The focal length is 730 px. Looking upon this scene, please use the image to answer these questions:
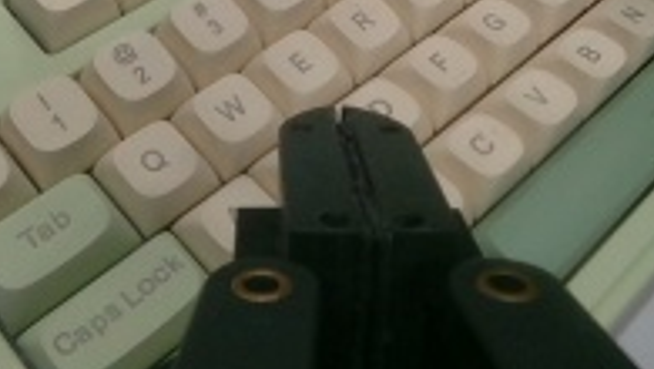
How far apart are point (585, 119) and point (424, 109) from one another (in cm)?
3.7

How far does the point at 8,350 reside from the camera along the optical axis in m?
0.119

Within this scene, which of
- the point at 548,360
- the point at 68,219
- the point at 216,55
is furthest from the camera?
the point at 216,55

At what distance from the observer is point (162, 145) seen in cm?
13.6

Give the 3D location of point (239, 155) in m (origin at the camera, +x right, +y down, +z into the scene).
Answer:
(-0.017, -0.006, 0.140)

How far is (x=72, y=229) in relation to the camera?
0.125 meters

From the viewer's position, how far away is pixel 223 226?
0.130 meters

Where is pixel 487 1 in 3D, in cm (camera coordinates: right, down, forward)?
(3.7, -4.2, 16.8)

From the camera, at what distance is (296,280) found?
0.233 feet

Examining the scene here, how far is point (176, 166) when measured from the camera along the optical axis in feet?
0.443

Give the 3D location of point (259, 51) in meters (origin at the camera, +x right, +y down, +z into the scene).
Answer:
(-0.014, -0.028, 0.152)

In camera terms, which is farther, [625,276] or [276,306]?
[625,276]

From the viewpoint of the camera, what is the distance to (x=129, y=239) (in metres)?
0.130

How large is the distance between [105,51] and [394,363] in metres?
0.093

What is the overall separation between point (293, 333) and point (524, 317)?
0.067ft

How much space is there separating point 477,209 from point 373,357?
0.071 m

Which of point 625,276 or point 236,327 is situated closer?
point 236,327

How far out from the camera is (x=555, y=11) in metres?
0.170

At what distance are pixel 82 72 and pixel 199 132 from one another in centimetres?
3.0

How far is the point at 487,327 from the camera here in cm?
6.5

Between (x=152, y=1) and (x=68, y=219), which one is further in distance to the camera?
(x=152, y=1)

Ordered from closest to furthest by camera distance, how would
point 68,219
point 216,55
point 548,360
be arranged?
point 548,360
point 68,219
point 216,55
